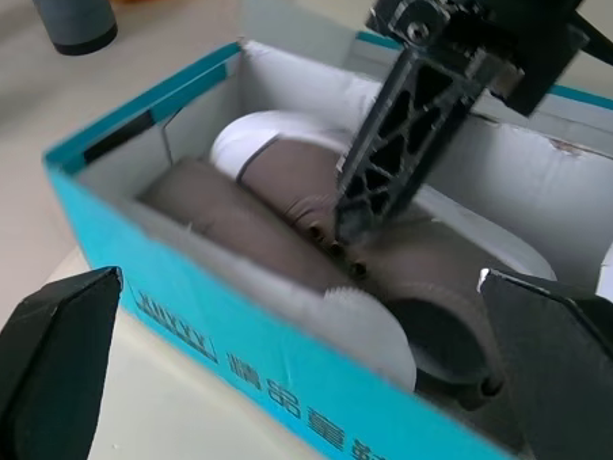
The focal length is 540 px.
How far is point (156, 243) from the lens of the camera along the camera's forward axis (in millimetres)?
181

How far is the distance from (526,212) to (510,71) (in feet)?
0.257

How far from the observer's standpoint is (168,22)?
0.462 meters

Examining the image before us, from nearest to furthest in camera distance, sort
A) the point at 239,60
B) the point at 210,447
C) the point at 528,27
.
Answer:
the point at 528,27 → the point at 210,447 → the point at 239,60

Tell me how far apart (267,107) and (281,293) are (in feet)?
0.442

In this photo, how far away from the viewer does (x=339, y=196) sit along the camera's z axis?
0.675 feet

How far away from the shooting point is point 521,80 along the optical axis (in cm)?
17.3

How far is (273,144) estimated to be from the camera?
0.807 ft

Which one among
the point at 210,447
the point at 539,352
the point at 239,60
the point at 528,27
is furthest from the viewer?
the point at 239,60

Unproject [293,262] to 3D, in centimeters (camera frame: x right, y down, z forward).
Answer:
(-0.5, 1.2, 20.0)

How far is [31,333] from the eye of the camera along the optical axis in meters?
0.068

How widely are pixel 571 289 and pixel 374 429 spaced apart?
0.097m

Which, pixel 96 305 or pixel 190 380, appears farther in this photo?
pixel 190 380

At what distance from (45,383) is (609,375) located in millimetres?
72

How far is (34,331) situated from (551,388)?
7.5 cm

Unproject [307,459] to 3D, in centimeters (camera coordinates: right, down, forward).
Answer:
(0.0, 9.2, 20.8)

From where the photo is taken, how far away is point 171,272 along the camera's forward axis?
0.189 meters

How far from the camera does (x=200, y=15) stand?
46.3cm

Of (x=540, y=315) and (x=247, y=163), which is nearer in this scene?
(x=540, y=315)

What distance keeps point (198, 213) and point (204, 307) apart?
47 mm

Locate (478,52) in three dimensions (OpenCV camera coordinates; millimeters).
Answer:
(50, -53, 166)

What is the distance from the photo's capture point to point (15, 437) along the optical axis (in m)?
0.056
